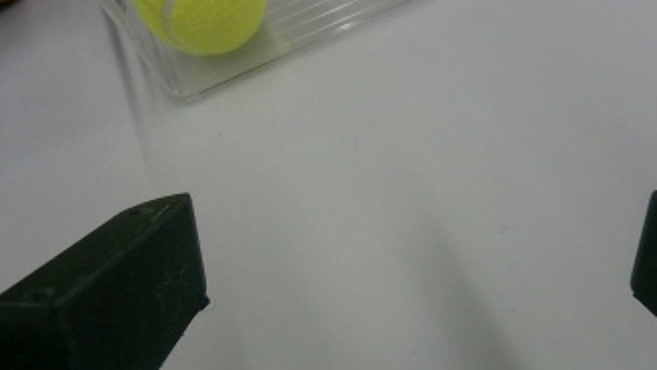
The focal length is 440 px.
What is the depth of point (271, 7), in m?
0.268
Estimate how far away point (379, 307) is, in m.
0.177
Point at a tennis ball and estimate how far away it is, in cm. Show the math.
Pixel: (201, 11)
Edge pixels: (139, 15), (263, 15)
Apparent span = 263 − 139 = 124 px
Real span ≈ 5.8 cm
Depth = focal length × real span / apparent span = 440 × 5.8 / 124 = 20.6 cm
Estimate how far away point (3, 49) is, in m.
0.280
